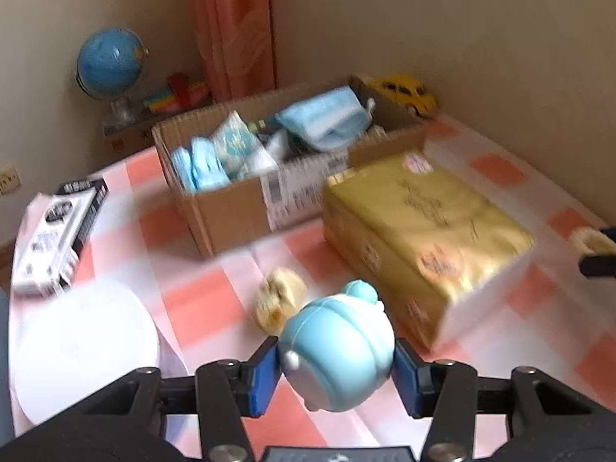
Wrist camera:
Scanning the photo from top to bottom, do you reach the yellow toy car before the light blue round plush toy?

Yes

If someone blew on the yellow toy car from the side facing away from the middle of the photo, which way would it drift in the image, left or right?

Left

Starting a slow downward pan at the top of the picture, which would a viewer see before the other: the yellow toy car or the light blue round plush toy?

The yellow toy car

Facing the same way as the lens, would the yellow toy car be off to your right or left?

Right

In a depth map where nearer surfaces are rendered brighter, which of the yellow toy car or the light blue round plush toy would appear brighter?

The light blue round plush toy

